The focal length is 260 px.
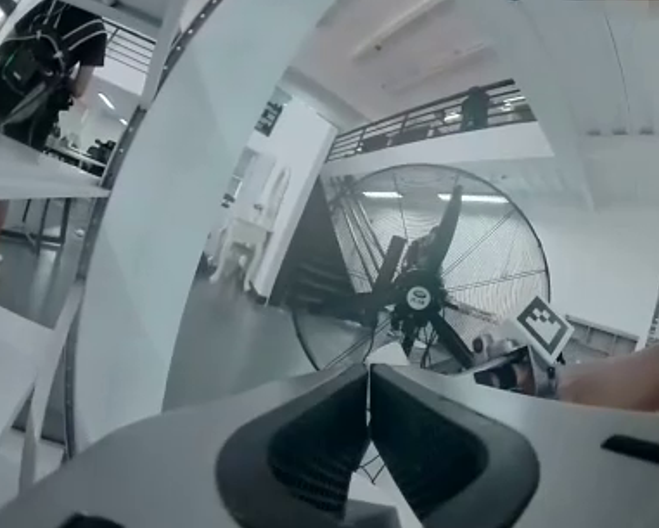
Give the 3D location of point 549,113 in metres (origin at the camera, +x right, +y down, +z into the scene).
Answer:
(1.647, -1.119, 1.361)

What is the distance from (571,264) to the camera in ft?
7.315

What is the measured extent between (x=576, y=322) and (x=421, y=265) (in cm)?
284.9

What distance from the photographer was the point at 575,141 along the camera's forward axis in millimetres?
1494

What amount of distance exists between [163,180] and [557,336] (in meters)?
0.672

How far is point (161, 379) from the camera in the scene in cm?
56.6

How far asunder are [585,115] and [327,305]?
250.7cm

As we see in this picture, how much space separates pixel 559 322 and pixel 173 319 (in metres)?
0.683

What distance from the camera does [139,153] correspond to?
1.431 ft

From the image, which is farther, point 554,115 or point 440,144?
point 440,144

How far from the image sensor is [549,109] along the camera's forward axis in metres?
1.341

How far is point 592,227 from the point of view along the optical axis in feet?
6.811

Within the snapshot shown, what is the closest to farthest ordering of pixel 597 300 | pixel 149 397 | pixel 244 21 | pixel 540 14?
pixel 244 21 < pixel 149 397 < pixel 540 14 < pixel 597 300

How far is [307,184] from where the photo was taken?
2.615 metres

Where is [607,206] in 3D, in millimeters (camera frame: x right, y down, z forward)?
(3134, -564, 1942)

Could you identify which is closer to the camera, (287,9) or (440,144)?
(287,9)

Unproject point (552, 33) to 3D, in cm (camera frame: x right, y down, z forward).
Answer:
(136.3, -142.4, 89.6)

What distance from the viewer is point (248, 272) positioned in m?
2.932

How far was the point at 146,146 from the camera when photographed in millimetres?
439

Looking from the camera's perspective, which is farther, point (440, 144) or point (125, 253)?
point (440, 144)

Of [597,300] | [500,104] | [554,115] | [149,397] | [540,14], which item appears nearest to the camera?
[149,397]

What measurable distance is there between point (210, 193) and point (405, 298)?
548mm

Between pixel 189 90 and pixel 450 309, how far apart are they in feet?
2.780
